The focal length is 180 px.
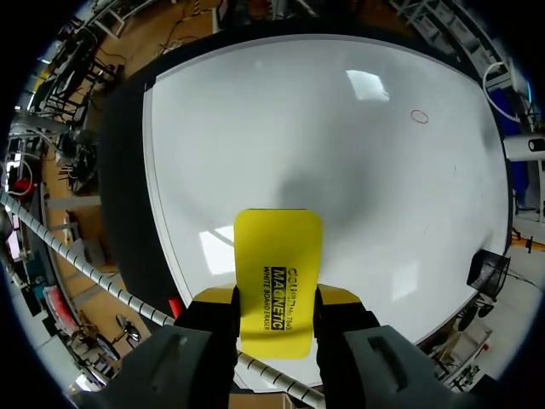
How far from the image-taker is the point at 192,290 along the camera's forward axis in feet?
0.639

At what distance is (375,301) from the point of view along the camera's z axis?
0.195 m

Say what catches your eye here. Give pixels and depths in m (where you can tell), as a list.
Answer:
- red ring (417,116)
- board (298,112): 0.177 m
- eraser (278,265): 0.091 m
- holder (487,273)

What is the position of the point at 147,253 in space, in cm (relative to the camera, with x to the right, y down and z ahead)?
(-17.5, 6.1, 19.2)

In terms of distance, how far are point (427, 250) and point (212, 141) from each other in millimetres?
324

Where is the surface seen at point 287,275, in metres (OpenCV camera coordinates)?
(0.006, 0.036, 0.091)

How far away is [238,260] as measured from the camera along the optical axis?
91 mm

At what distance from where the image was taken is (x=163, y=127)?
0.179m

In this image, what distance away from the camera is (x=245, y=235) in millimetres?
91

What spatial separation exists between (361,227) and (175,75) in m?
0.320

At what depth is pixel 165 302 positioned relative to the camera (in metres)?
0.199

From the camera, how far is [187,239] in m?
0.189

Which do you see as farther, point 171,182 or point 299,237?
point 171,182

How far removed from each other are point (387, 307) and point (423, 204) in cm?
15.4

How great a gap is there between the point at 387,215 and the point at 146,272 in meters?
0.331

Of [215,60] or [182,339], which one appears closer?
[182,339]

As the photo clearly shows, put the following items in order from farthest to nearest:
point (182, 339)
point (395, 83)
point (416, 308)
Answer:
point (416, 308) > point (395, 83) > point (182, 339)

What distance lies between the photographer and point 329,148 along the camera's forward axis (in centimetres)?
18.0
